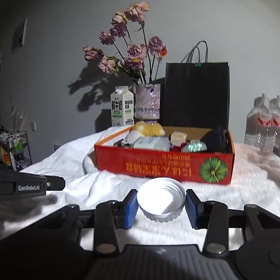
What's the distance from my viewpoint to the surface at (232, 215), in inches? about 3.2 in
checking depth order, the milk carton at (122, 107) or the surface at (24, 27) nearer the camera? the milk carton at (122, 107)
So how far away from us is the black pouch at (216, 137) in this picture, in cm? about 44.1 cm
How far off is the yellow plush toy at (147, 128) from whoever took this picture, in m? about 0.554 m
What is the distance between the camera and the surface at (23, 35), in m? about 1.425 m
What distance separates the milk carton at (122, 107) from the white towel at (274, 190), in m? about 0.605 m
